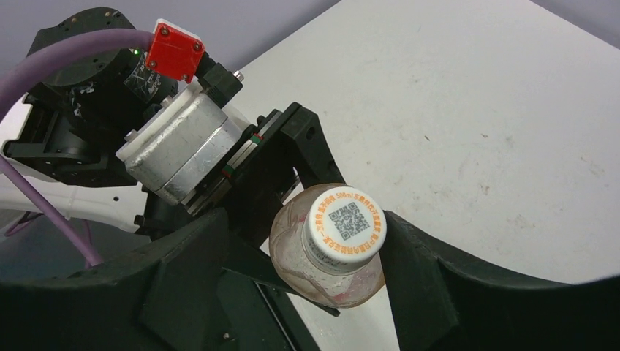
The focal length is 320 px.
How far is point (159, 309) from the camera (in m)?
0.081
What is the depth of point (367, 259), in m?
0.111
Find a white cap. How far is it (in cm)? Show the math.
Pixel: (345, 229)
Opposite edges: (315, 263), (370, 197)
Size in pixels = √((370 − 315)² + (263 − 197)²) = 86 px
True size ≈ 3.2 cm
Distance from the camera = focal length × true size / size in pixels = 320 × 3.2 / 86 = 11.9 cm
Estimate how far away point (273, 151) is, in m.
0.189
